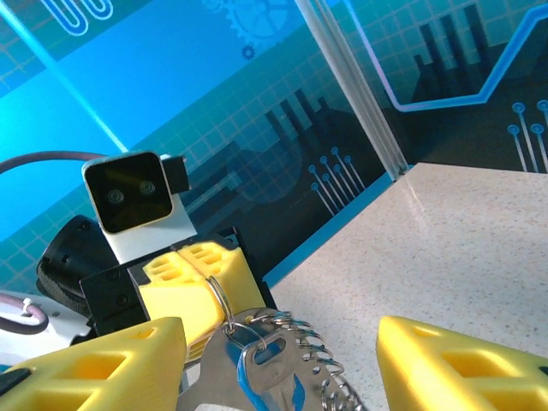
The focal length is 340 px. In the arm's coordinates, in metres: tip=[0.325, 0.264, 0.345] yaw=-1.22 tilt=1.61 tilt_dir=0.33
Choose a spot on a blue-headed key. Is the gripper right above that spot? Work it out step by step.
Blue-headed key: pixel (249, 377)
Spot straight below the gripper: below the picture
Error right in the picture ~ -0.029 m
Error up in the picture ~ 0.017 m
Picture right, in the arm's axes = (cos(yaw), sin(yaw)) = (cos(-1.22), sin(-1.22)) = (0.344, -0.939)
Picture up, in the arm's axes = (-sin(yaw), cos(yaw)) = (0.939, 0.344)
Move = error right * picture right + error up * picture up = -0.029 * (0.344, -0.939) + 0.017 * (0.939, 0.344) = (0.006, 0.033) m
New position = tip + move = (0.325, 0.264) + (0.006, 0.033) = (0.331, 0.297) m
Distance to move = sqrt(0.006**2 + 0.033**2) = 0.034 m
Lined up (within 0.02 m)? 0.034 >= 0.02, so no
